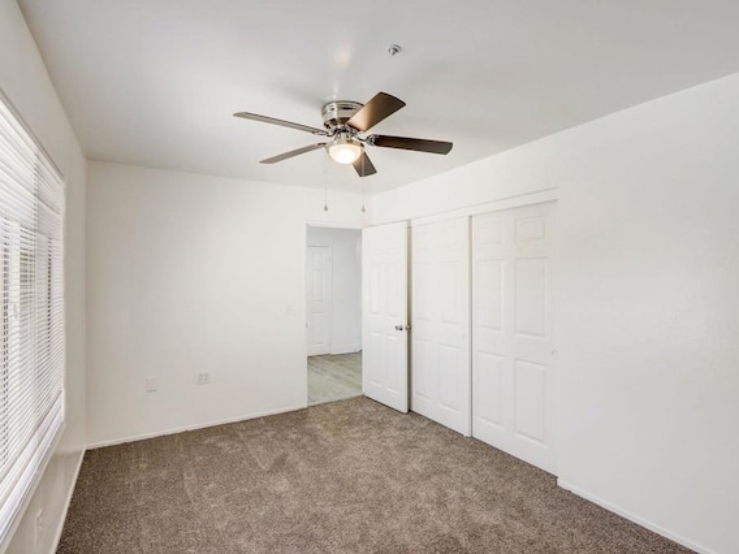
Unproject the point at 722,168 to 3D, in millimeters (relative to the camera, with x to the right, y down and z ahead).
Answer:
(1841, -565, 2015)

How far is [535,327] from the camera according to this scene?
309 cm

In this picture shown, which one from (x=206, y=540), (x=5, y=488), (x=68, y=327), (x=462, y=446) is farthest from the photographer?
(x=462, y=446)

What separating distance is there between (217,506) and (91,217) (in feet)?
8.61

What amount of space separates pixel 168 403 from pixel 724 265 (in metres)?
4.33

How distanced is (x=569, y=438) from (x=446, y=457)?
3.16 ft

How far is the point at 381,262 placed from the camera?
4627 mm

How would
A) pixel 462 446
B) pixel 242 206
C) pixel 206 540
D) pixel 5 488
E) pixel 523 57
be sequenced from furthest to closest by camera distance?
pixel 242 206, pixel 462 446, pixel 206 540, pixel 523 57, pixel 5 488

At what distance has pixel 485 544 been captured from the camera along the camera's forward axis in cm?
217

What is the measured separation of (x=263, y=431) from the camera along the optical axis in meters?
3.84

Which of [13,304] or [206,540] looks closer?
[13,304]

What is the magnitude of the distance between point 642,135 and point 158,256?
3944mm

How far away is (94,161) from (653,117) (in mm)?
4254

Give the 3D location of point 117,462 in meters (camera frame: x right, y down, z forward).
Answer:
(-1.98, 1.47, 3.25)

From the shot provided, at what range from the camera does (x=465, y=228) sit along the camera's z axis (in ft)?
12.0

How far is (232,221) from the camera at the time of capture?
414cm

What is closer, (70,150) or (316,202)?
(70,150)

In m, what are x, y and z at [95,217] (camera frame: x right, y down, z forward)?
(-2.37, -0.51, 3.58)

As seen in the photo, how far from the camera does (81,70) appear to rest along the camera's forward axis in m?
2.06

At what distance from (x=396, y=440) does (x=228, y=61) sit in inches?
122

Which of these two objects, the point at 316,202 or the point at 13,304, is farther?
the point at 316,202

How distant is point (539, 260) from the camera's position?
10.1 ft

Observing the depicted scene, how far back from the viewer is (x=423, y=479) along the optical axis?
287cm
